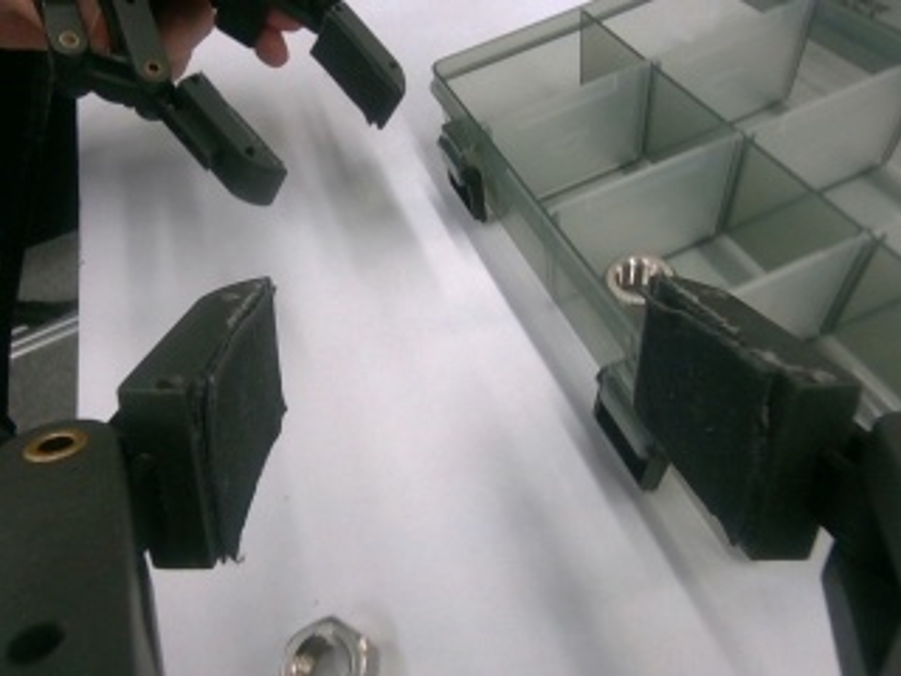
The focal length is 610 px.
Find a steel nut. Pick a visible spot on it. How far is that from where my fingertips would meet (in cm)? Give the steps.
Where the fingertips would meet: pixel (464, 373), depth ≈ 11.2 cm
Steel nut: pixel (328, 640), depth ≈ 14.6 cm
Ahead = object depth − fingertip depth = 14.6 − 11.2 = 3.4 cm
Right of the fingertips ≈ -3.0 cm
Down from the fingertips ≈ 6.6 cm
Distance = √(ahead² + right² + down²) = √(3.4² + (-3.0)² + 6.6²) = 8.0 cm
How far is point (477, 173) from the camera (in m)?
0.215
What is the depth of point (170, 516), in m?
0.073
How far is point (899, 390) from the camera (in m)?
0.162
